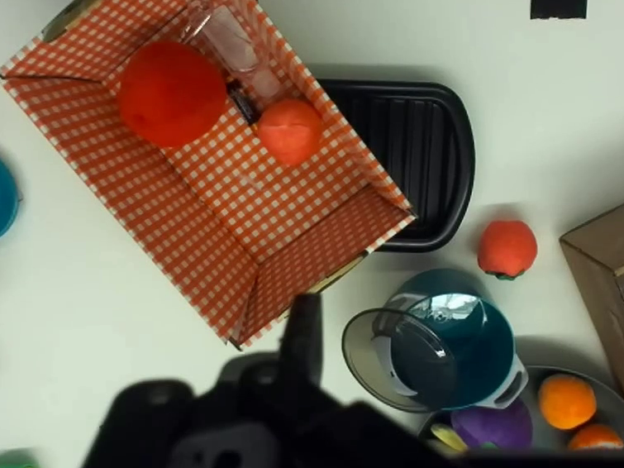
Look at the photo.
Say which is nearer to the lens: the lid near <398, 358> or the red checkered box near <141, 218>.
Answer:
red checkered box
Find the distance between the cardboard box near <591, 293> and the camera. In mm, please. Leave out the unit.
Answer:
561
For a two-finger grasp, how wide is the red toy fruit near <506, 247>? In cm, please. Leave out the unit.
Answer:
5.4
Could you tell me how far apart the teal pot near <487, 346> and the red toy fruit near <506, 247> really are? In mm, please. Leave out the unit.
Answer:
101
